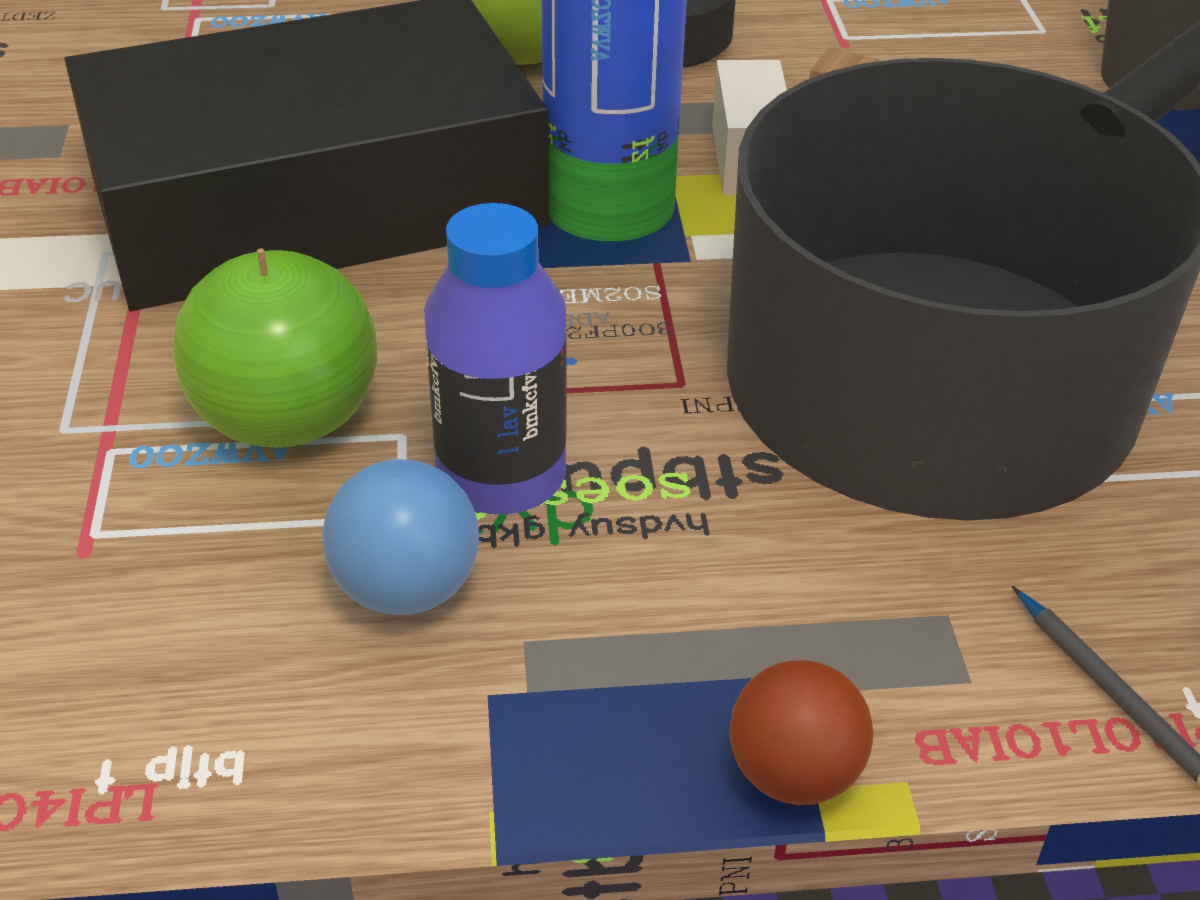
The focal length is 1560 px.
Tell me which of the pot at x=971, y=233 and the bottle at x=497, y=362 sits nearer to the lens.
The bottle
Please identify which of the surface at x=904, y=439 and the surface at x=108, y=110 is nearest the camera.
The surface at x=904, y=439
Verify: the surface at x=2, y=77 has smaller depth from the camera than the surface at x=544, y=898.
No
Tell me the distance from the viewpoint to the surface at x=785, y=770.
Roughly 0.450 meters
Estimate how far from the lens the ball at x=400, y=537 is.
Roughly 0.495 meters
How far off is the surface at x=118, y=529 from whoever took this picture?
Roughly 0.557 meters
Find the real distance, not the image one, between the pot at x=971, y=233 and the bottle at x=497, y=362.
Roughly 0.256 meters
